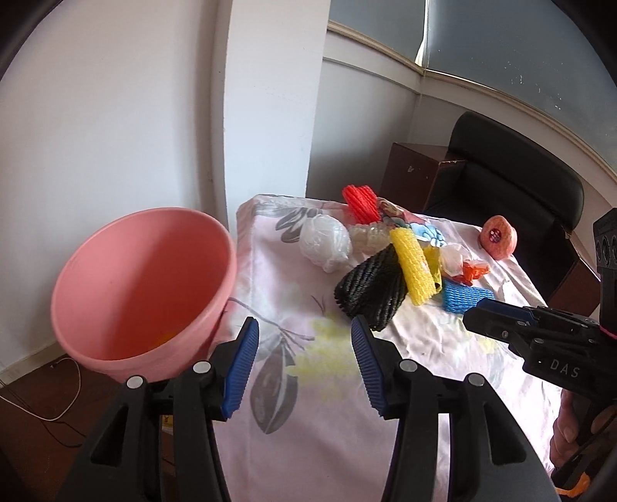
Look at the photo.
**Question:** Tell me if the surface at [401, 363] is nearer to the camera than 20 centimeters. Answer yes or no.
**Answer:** yes

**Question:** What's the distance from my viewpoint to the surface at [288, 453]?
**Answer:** 12.5 centimeters

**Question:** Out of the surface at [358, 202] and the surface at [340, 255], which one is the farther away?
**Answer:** the surface at [358, 202]

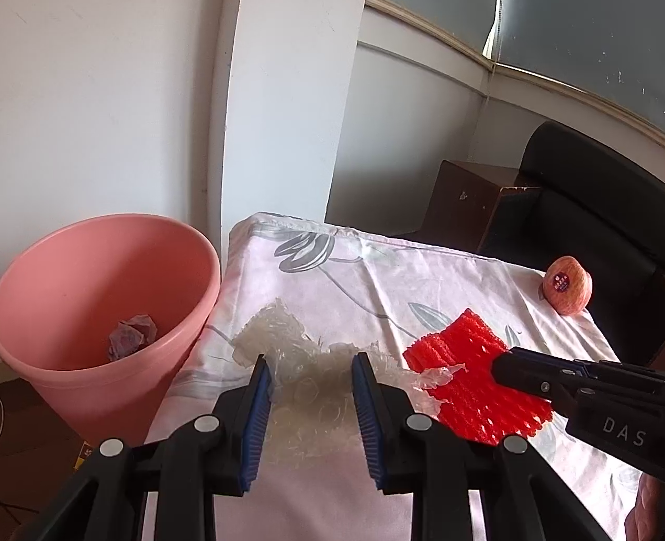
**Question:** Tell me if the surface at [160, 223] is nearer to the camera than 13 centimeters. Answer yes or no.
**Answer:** no

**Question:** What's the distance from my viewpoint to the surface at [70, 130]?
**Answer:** 41.5 centimeters

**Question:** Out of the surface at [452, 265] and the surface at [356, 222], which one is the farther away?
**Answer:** the surface at [356, 222]

